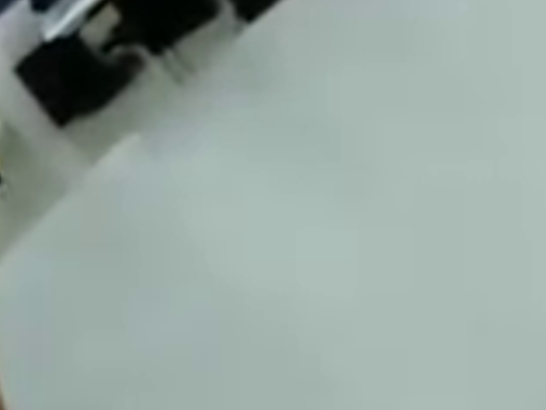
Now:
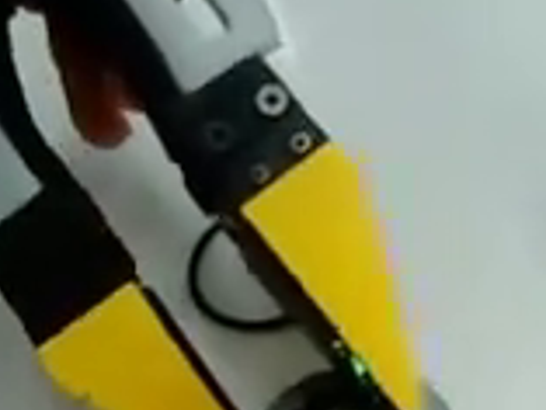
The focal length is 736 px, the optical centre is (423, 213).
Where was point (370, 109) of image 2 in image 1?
[376, 389]
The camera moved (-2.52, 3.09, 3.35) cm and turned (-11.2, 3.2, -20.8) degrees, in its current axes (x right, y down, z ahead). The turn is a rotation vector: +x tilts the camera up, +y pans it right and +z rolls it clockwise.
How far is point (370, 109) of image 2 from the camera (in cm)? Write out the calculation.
In image 1: (376, 389)
Lens distortion: small
Corrected for the turn = (376, 389) rotated by (11.2, -3.2, 20.8) degrees = (304, 211)
Parallax in y = 211 − 109 = 102 px
Pixels from centre = 211 − 213 = -2 px
Depth = (focal length × move down − pixels from centre × move ahead) / parallax = (736 × 3.09 − (-2) × 3.35) / 102 = (2274.24 − (-6.7)) / 102 = 2280.94 / 102 = 22.4 cm
